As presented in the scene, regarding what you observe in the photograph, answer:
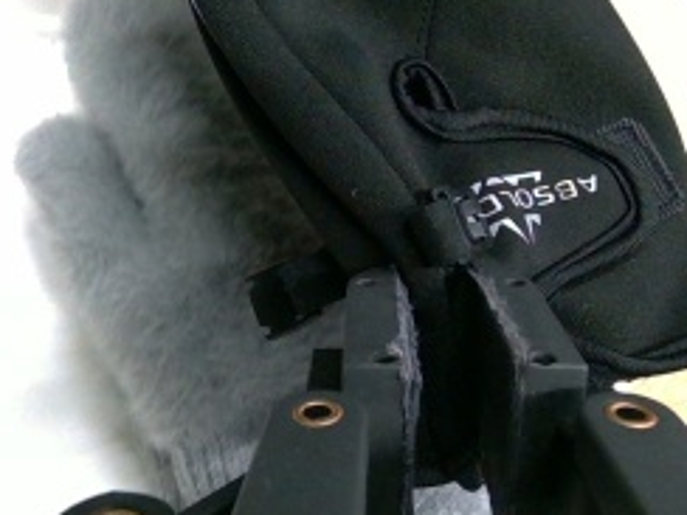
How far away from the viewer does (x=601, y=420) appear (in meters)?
0.07

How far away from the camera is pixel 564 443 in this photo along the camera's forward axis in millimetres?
74

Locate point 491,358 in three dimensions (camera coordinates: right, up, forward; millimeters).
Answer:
(21, -14, 84)

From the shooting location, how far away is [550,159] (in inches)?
4.75

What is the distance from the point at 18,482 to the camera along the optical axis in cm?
18.5

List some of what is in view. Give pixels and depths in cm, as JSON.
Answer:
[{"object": "fluffy grey glove", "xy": [156, 249], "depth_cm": 17.1}]

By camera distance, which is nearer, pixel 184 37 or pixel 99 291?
pixel 99 291

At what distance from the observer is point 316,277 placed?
11.1 cm

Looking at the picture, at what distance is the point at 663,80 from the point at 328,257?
1.719 ft

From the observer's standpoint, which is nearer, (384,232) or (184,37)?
(384,232)

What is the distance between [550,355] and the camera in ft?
0.24

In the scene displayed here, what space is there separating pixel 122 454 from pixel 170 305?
67 mm

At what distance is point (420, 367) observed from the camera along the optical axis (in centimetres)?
9.7

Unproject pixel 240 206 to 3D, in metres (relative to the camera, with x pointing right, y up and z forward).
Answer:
(-0.028, 0.014, 0.172)

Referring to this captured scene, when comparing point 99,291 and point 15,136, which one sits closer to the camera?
point 99,291

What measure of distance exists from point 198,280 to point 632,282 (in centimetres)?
10.8

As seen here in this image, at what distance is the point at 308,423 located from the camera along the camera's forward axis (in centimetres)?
6.9

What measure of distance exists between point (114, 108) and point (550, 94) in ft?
0.41
